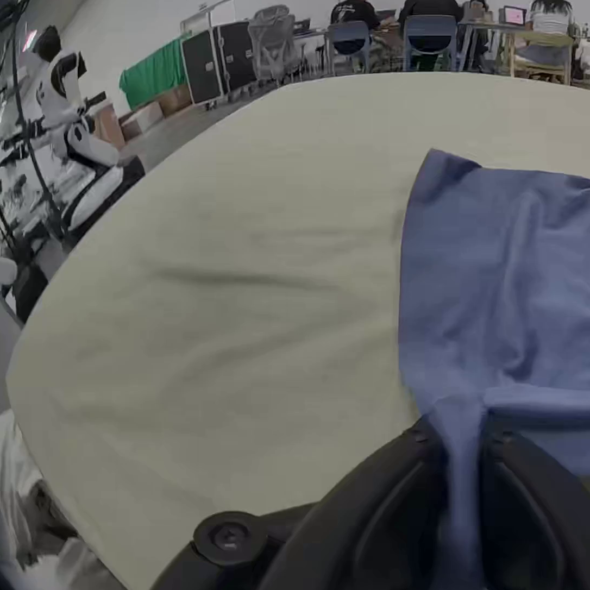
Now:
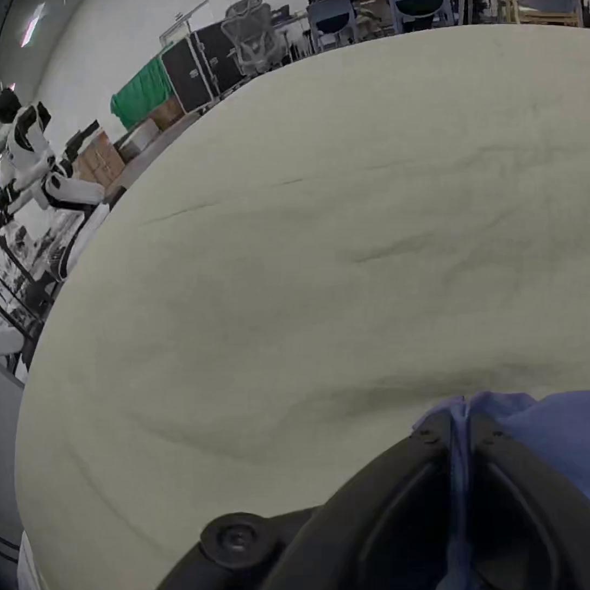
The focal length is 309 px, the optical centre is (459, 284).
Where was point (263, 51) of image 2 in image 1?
[281, 60]
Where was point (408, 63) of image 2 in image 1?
[427, 98]
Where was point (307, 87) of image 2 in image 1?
[352, 101]
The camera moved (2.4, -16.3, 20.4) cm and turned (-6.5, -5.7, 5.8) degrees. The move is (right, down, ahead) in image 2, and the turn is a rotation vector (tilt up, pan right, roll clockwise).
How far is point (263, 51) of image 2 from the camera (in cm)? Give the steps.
Same point in image 1: (281, 60)
Lens distortion: too large to triangulate
Estimated depth ≈ 208.3 cm
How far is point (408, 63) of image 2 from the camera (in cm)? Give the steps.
Same point in image 1: (427, 98)
Lens distortion: too large to triangulate
Estimated depth ≈ 46.1 cm
